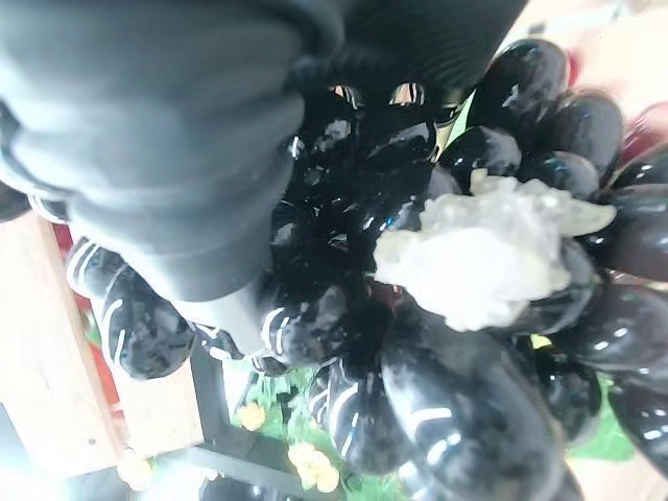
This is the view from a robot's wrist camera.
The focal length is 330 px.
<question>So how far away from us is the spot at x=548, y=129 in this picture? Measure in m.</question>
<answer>Around 0.083 meters</answer>
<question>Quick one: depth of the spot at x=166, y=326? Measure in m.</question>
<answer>Around 0.084 meters</answer>
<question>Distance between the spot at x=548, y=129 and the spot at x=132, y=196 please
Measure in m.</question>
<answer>Around 0.095 meters</answer>
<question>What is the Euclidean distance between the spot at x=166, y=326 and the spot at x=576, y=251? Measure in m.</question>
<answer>Around 0.090 meters</answer>
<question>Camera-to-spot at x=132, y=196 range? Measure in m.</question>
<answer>Around 0.046 meters</answer>
